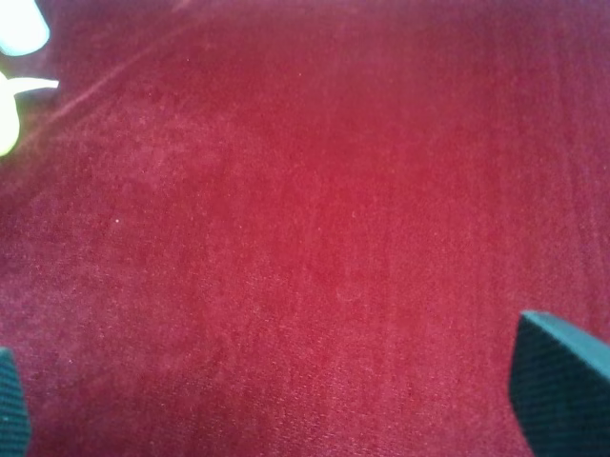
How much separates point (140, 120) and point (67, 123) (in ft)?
0.20

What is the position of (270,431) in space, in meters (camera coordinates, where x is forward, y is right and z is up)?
(0.349, -0.024, -0.113)

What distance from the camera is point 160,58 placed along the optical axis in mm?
523

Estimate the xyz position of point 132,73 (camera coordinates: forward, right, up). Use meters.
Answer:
(0.515, -0.157, 0.146)

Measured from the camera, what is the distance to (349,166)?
452mm

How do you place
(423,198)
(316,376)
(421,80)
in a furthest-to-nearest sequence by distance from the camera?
(421,80) → (423,198) → (316,376)

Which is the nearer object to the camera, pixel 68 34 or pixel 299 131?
pixel 299 131

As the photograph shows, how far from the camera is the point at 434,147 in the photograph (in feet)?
1.50

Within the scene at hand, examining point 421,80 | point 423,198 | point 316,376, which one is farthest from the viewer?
point 421,80

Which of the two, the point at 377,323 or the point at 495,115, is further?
the point at 495,115

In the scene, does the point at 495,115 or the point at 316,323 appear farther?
the point at 495,115

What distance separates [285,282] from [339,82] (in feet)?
0.65

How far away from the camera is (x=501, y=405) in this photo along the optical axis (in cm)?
35.2

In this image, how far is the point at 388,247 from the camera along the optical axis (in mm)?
412

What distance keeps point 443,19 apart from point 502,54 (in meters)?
0.07

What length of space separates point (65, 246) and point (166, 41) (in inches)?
8.68

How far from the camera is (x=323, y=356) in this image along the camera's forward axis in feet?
1.22

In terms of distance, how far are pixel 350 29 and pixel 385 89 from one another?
82 mm

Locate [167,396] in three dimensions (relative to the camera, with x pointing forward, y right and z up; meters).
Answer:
(0.363, -0.089, -0.096)

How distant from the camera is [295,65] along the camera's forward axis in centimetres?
51.3

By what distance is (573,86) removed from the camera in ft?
1.60

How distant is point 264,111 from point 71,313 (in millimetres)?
217

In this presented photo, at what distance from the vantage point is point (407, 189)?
1.435 feet
